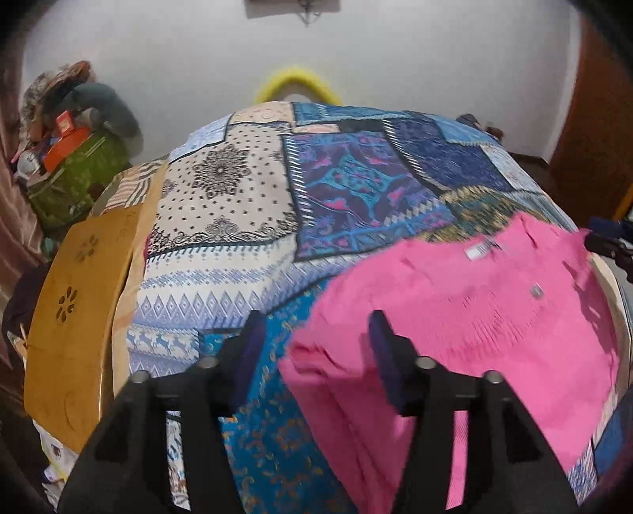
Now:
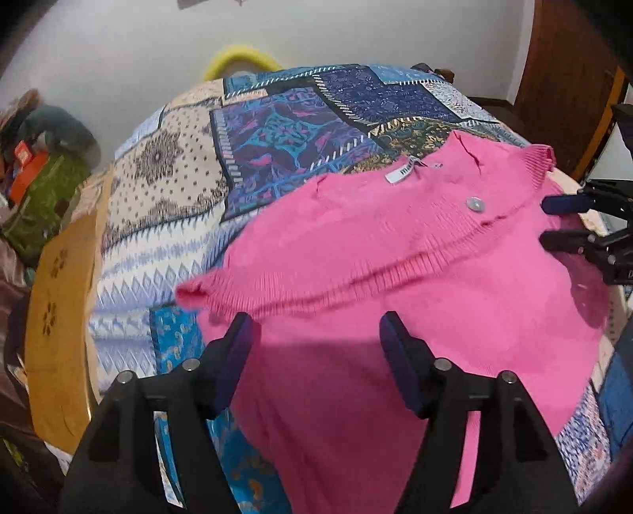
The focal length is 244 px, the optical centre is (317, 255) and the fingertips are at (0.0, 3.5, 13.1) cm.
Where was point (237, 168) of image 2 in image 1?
[309, 205]
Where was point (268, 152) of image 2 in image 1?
[343, 195]
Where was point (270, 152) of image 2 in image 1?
[344, 196]
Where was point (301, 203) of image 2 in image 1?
[392, 266]
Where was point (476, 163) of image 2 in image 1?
[535, 248]
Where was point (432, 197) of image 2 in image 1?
[505, 281]
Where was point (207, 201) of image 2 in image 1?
[272, 231]
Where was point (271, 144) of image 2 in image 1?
[347, 188]
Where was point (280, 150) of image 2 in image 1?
[355, 197]
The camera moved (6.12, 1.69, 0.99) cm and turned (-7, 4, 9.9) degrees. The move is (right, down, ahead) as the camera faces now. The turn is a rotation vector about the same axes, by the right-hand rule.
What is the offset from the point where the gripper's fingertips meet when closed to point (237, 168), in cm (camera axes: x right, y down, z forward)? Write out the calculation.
In image 1: (309, 205)
Lens distortion: too large to triangulate
Estimated depth: about 30.6 cm
Right of the camera: about -11.0 cm
Down from the camera: about -11.9 cm
Offset = (right, down, depth) - fingertips = (-11.0, -11.9, 30.6) - (0.0, 3.5, 13.1) = (-11.0, -15.4, 17.5) cm
Is that point where the fingertips would close? no
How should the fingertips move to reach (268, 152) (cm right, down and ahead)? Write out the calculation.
In image 1: (343, 195)
Lens distortion: too large to triangulate
Estimated depth: about 30.3 cm
Right of the camera: about -6.6 cm
Down from the camera: about -13.9 cm
Offset = (right, down, depth) - fingertips = (-6.6, -13.9, 30.3) - (0.0, 3.5, 13.1) = (-6.6, -17.4, 17.2) cm
Is that point where the fingertips would close? no
